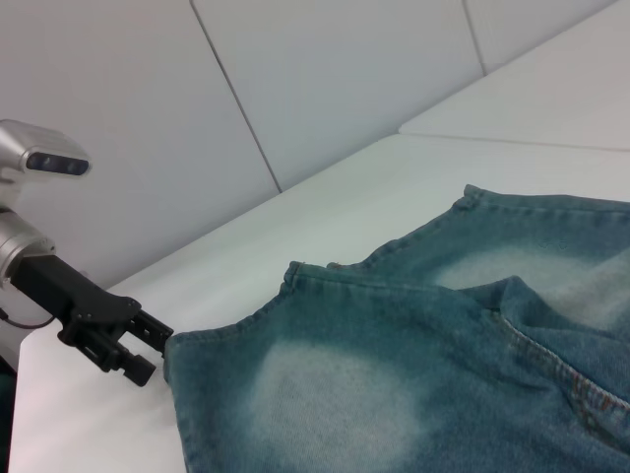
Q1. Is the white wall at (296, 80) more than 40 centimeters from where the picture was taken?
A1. Yes.

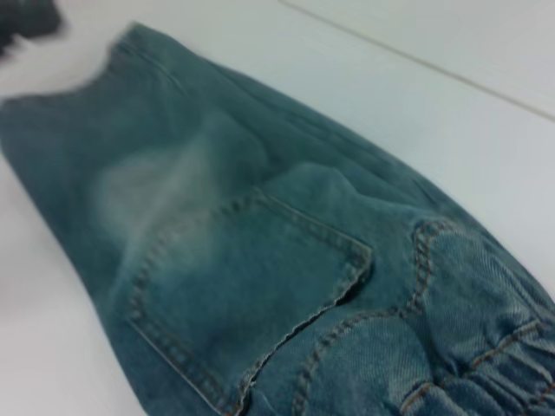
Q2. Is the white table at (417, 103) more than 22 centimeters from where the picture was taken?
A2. Yes.

